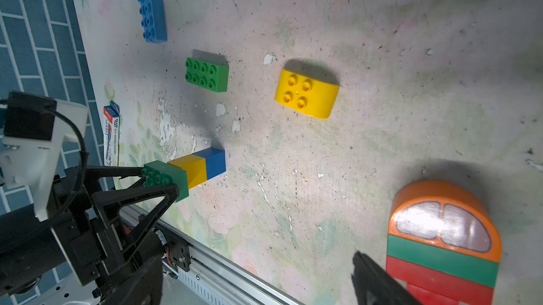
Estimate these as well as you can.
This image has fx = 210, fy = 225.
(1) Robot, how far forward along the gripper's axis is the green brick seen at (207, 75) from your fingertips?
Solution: 22.3 centimeters
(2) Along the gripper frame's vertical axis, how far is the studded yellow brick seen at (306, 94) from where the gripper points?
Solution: 3.8 centimeters up
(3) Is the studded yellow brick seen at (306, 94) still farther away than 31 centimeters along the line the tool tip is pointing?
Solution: No
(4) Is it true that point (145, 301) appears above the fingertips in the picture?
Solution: No
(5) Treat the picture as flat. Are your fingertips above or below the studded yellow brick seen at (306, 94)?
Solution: Below
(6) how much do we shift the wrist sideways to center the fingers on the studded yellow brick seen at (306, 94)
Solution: 5.1 centimeters to the right
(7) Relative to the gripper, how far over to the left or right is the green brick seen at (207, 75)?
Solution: 6.2 centimeters to the left
